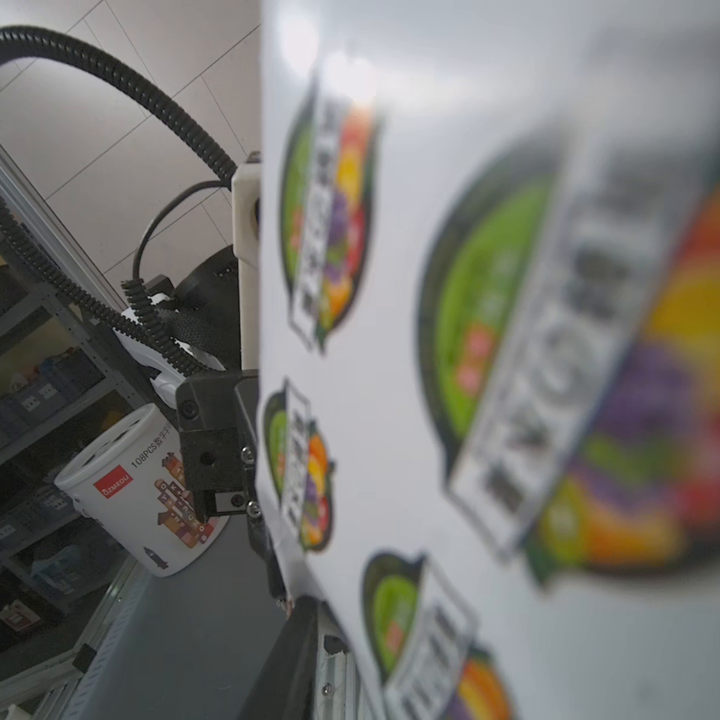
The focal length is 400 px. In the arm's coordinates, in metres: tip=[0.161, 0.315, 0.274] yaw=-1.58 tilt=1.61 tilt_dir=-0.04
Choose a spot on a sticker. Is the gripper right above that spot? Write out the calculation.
Sticker: pixel (438, 676)
Where the gripper would land: below the image
Gap right in the image ≈ 0.018 m
Gap up in the image ≈ -0.023 m (measured parallel to the ground, though from here the point appears above the landing spot)
Image right, in the arm's axes = (cos(yaw), sin(yaw)) = (cos(-1.58), sin(-1.58)) = (-0.009, -1.000)
Image up, in the arm's axes = (-sin(yaw), cos(yaw)) = (1.000, -0.009)
Move = gap right * image right + gap up * image up = 0.018 * (-0.009, -1.000) + (-0.023) * (1.000, -0.009) = (-0.023, -0.018) m
Goal = tip + move = (0.161, 0.315) + (-0.023, -0.018) = (0.138, 0.297) m
Length of the move = sqrt((-0.023)^2 + (-0.018)^2) = 0.029 m
Lined up (within 0.02 m)? 0.029 >= 0.02, so no
